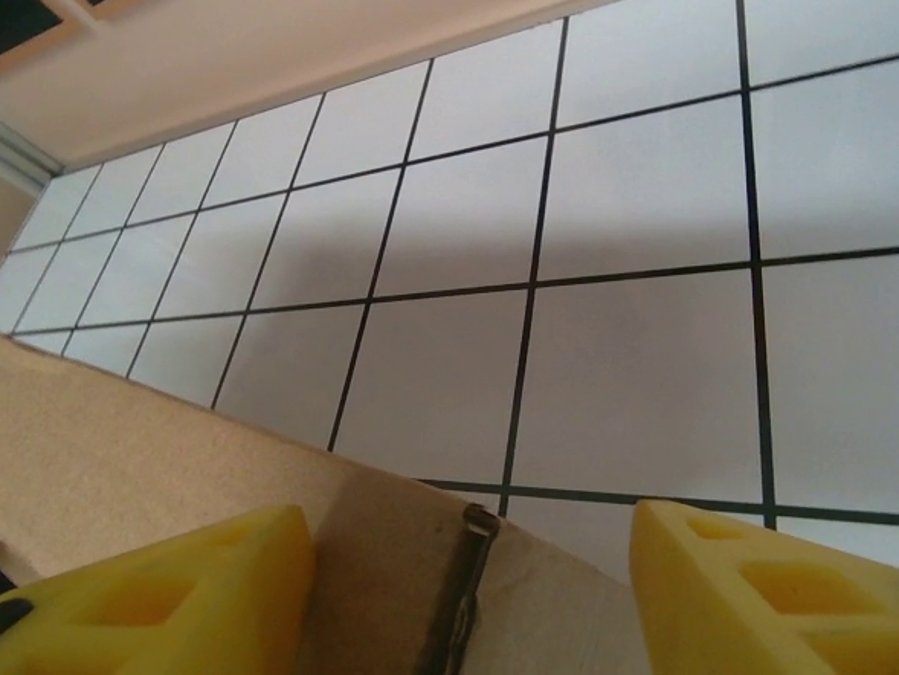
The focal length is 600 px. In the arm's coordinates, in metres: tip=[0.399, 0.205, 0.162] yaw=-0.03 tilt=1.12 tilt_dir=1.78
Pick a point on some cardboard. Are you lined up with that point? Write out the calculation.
Cardboard: pixel (89, 465)
Spot straight below the gripper: (466, 537)
Offset right in the picture ≈ -0.087 m
Offset up in the picture ≈ 0.023 m
Picture right, in the arm's axes = (cos(yaw), sin(yaw)) = (cos(-0.03), sin(-0.03)) = (1.000, -0.030)
Picture up, in the arm's axes = (-sin(yaw), cos(yaw)) = (0.030, 1.000)
Move = offset right × picture right + offset up × picture up = -0.087 × (1.000, -0.030) + 0.023 × (0.030, 1.000) = (-0.086, 0.026) m
New position = tip + move = (0.399, 0.205) + (-0.086, 0.026) = (0.313, 0.231) m
Distance to move = √((-0.086)² + 0.026²) = 0.090 m
Lined up (within 0.02 m)? 0.090 ≥ 0.02, so no
